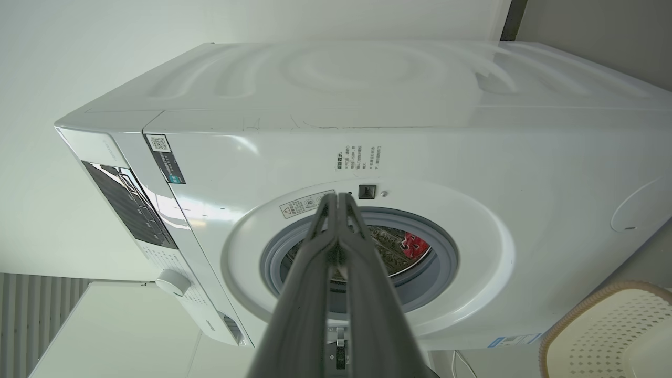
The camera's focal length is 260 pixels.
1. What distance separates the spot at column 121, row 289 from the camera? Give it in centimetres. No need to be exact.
140 cm
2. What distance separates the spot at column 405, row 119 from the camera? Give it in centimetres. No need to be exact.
28 cm
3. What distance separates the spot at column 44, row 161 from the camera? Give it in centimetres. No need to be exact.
98 cm
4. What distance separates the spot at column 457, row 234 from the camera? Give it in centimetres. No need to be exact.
40 cm
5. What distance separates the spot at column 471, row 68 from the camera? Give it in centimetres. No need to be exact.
45 cm
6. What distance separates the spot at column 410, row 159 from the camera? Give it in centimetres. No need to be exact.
28 cm
